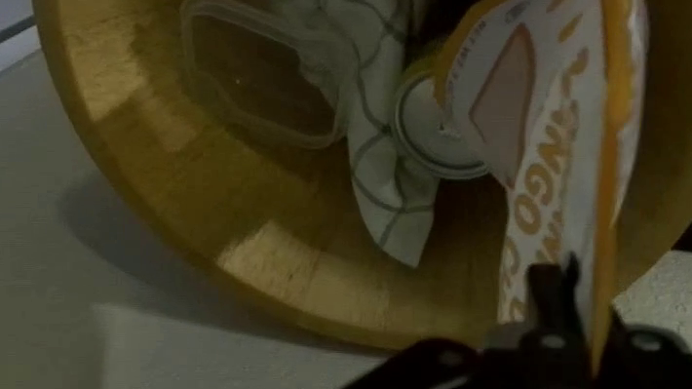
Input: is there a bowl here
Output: yes
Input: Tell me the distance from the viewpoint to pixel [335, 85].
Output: 369 mm
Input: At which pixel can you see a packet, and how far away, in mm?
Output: [543, 115], 156 mm
